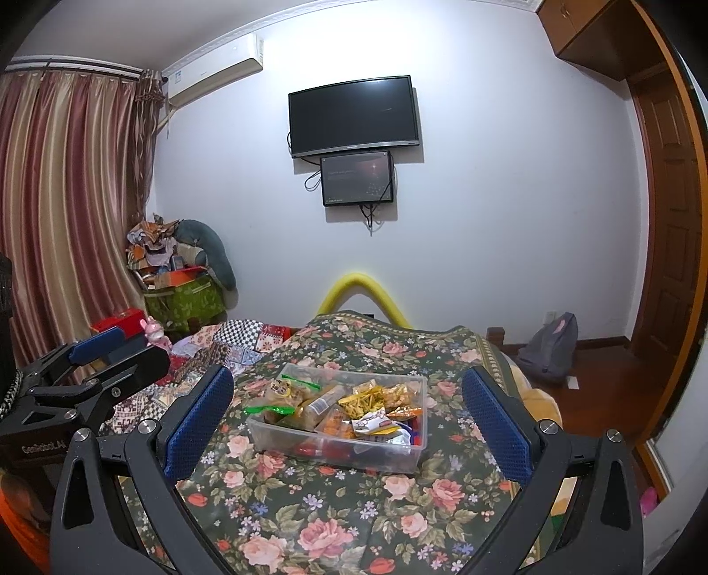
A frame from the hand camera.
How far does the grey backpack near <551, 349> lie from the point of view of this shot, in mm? Approximately 1115 mm
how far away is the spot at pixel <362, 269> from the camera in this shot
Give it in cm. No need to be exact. Approximately 160 cm
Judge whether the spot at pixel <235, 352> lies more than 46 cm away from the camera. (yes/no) Yes
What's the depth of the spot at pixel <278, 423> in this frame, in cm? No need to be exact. Approximately 37 cm
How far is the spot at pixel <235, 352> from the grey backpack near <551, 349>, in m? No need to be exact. Approximately 1.53 m
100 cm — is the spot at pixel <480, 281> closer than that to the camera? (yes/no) No
